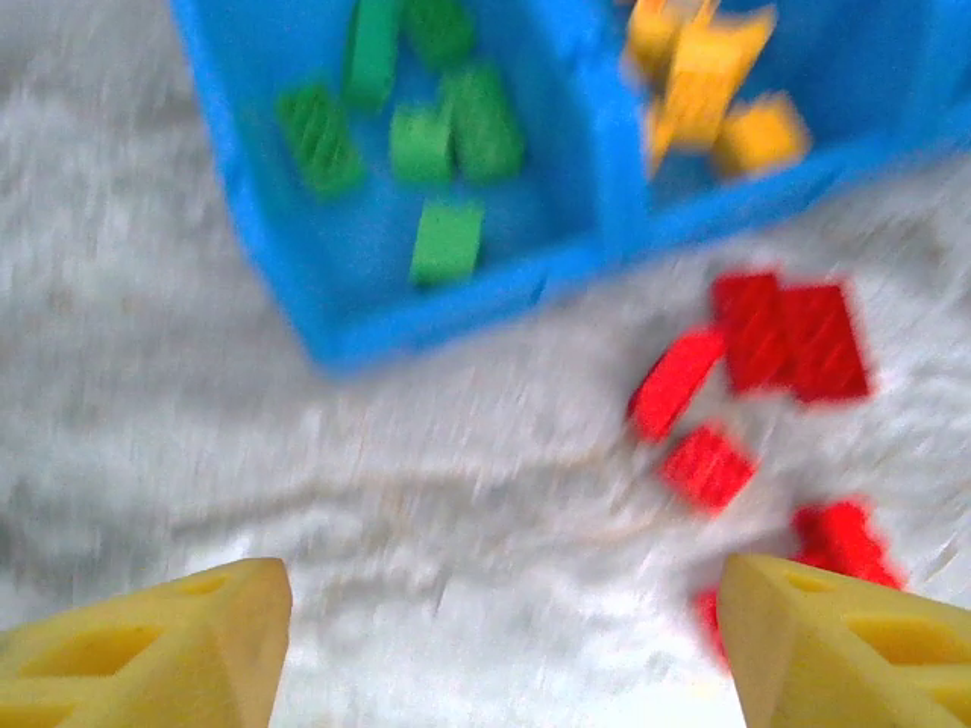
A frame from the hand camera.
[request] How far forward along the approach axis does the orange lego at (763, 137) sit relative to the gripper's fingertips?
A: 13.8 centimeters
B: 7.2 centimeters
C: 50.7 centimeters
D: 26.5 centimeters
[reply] D
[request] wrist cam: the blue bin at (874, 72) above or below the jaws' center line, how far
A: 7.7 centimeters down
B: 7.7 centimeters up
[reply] B
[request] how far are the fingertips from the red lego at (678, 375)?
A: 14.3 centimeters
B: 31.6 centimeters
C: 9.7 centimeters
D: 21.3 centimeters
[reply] D
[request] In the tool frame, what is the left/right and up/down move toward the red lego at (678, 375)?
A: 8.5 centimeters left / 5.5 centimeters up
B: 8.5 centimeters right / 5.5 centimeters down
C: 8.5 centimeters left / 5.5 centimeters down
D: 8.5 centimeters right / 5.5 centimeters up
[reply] B
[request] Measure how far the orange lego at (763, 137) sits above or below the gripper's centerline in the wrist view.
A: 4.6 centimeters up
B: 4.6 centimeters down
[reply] A
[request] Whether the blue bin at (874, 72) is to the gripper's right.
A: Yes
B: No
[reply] A
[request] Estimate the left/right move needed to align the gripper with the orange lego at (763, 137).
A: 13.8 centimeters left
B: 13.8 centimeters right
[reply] B
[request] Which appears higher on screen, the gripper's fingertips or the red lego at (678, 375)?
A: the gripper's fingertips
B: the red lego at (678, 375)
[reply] B
